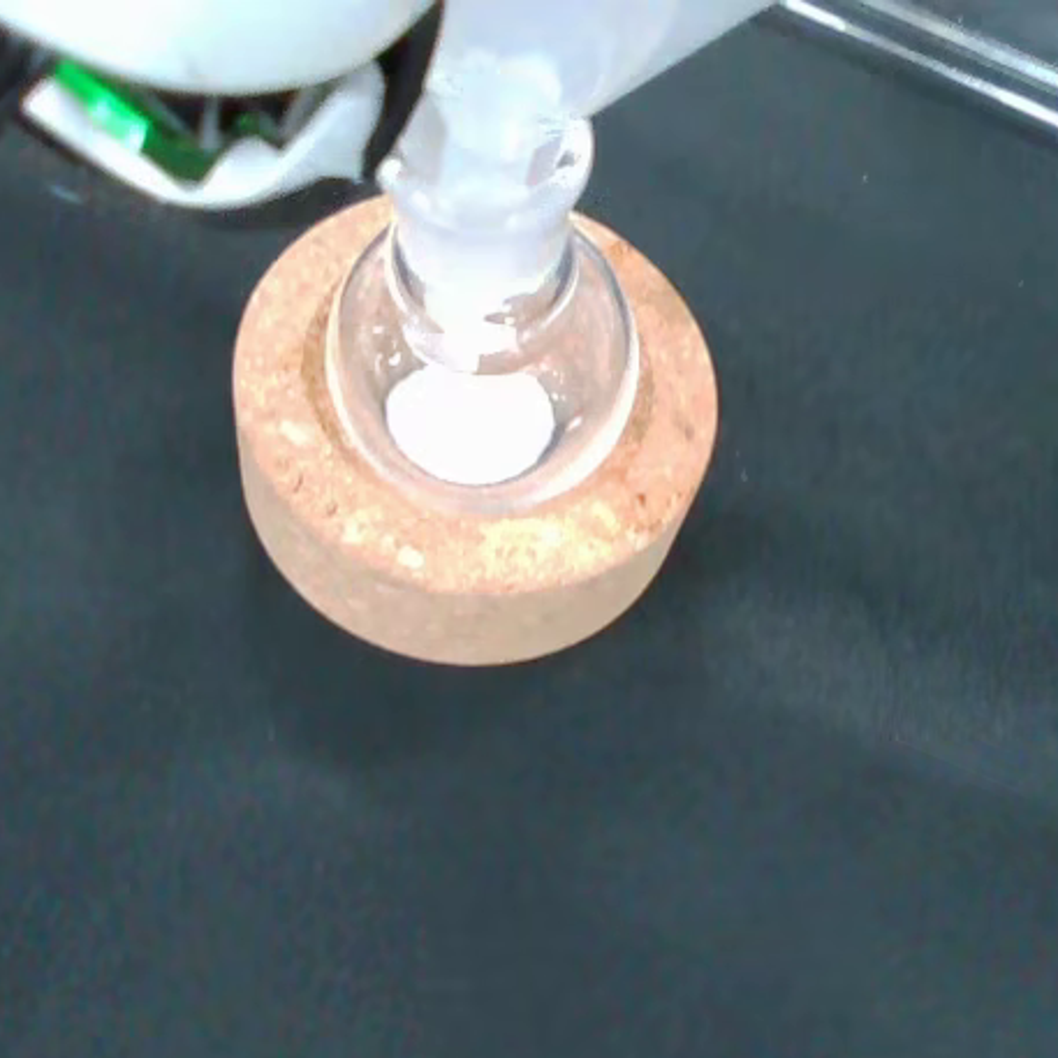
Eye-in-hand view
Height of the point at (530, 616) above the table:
0.7 inches
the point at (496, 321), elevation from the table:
2.1 inches
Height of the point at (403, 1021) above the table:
0.0 inches
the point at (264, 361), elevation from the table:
1.1 inches
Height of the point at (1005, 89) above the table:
0.0 inches
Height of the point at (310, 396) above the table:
1.2 inches
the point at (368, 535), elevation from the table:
1.1 inches
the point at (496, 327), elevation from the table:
2.0 inches
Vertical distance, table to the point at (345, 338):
1.4 inches
